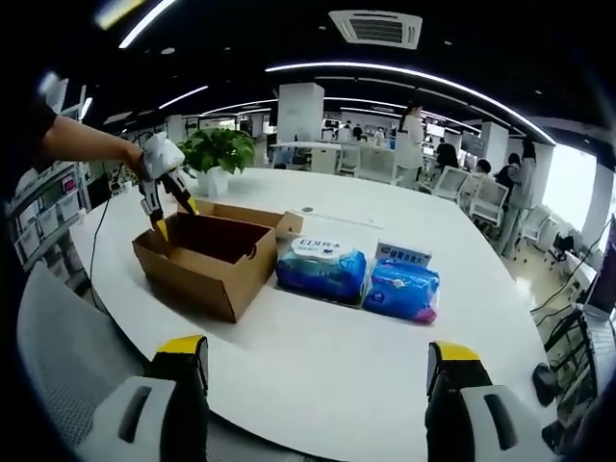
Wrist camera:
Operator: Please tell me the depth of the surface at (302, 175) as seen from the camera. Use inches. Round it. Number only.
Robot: 43
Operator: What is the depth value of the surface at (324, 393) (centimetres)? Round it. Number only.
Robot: 20
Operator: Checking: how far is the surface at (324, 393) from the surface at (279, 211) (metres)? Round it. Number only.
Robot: 0.55
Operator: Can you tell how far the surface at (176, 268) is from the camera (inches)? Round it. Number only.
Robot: 10
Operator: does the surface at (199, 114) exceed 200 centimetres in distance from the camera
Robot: yes
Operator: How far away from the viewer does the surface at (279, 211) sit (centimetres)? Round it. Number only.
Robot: 65
